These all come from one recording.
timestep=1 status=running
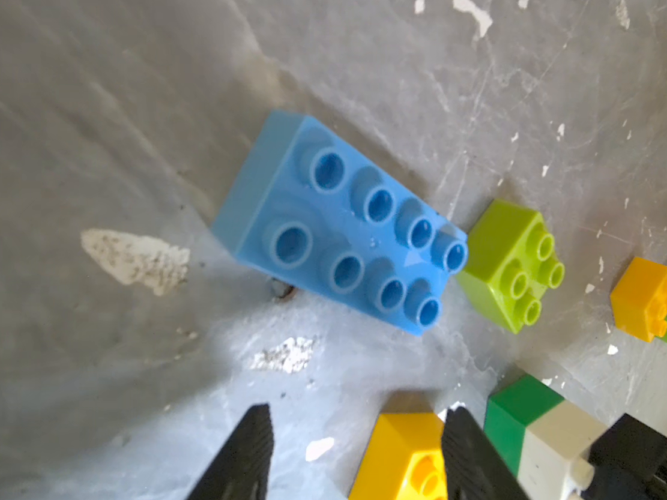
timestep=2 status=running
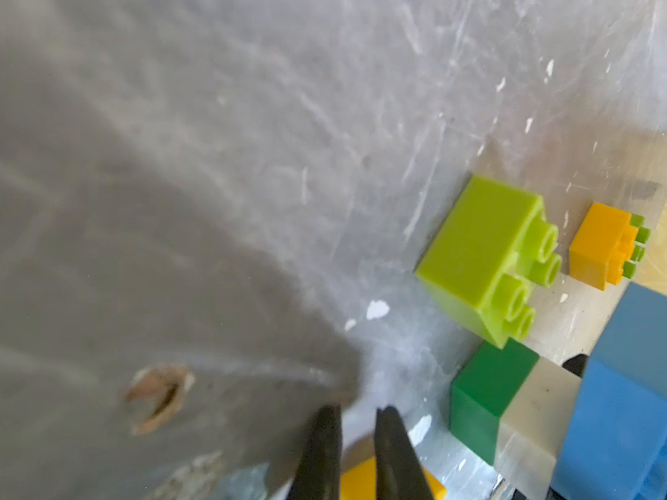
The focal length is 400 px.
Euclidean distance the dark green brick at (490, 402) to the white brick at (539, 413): 17 millimetres.
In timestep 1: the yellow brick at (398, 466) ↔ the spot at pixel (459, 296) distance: 59 millimetres.
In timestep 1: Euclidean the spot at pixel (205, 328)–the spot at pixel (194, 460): 35 millimetres.
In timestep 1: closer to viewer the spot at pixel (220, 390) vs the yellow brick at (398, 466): The spot at pixel (220, 390).
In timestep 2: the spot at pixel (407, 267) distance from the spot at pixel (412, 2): 56 millimetres.
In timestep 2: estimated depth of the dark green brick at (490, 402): 148 millimetres.
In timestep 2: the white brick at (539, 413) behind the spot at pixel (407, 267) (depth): 43 millimetres.
